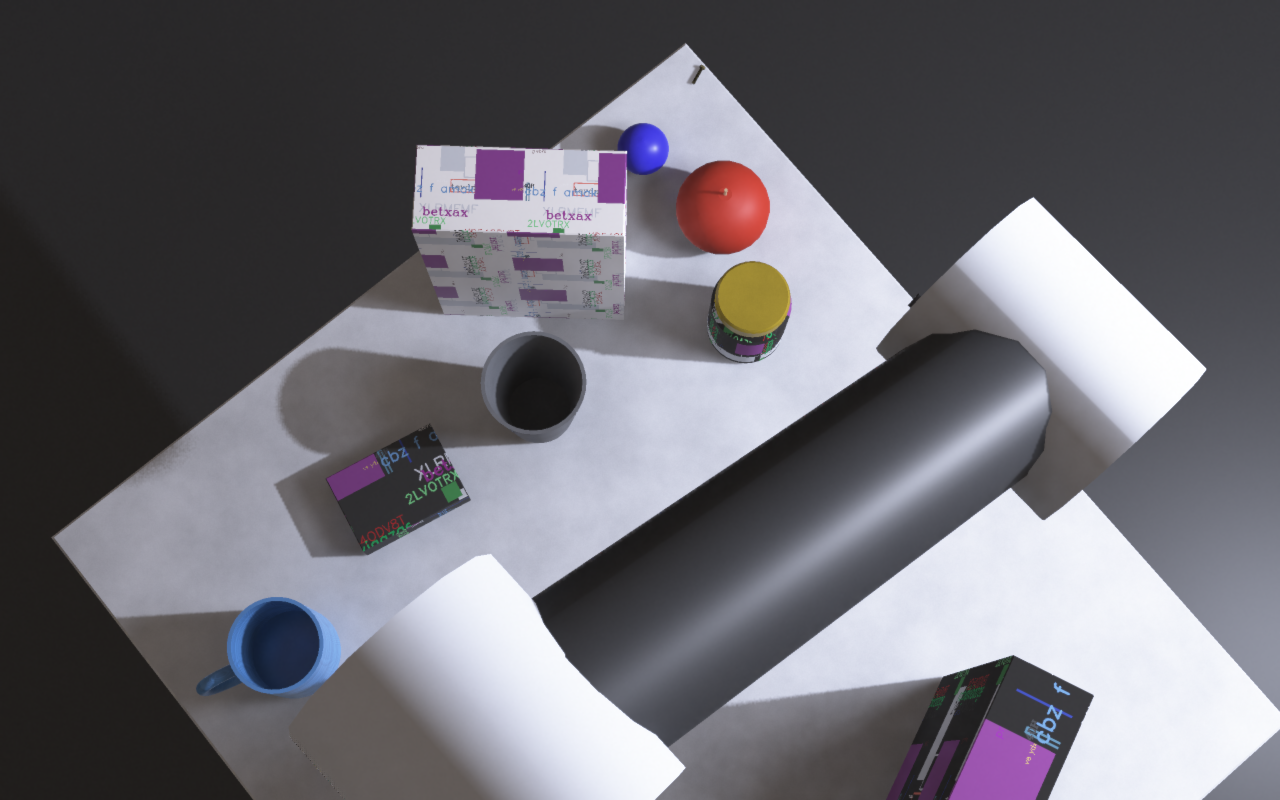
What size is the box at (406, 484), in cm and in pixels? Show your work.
Real size ≈ 9.3 cm
Edge pixels: (345, 517), (450, 462)
Size in the image = sqrt((450 - 345)^2 + (517 - 462)^2) = 119 px
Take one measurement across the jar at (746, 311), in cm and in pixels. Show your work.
Real size ≈ 6.1 cm
Edge pixels: (710, 302), (787, 321)
Size in the image = sqrt((787 - 710)^2 + (321 - 302)^2) = 79 px
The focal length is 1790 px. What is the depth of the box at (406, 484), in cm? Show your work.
Distance = focal length * real size / size in the image = 1790 * 9.3 / 119 = 139.9 cm
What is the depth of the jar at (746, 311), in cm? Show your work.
Distance = focal length * real size / size in the image = 1790 * 6.1 / 79 = 138.2 cm
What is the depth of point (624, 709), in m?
0.69
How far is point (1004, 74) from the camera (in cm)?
232.0
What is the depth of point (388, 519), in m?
1.41
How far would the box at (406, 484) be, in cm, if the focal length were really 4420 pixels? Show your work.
Distance = focal length * real size / size in the image = 4420 * 9.3 / 119 = 345.4 cm
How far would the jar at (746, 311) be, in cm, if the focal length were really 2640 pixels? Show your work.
Distance = focal length * real size / size in the image = 2640 * 6.1 / 79 = 203.8 cm
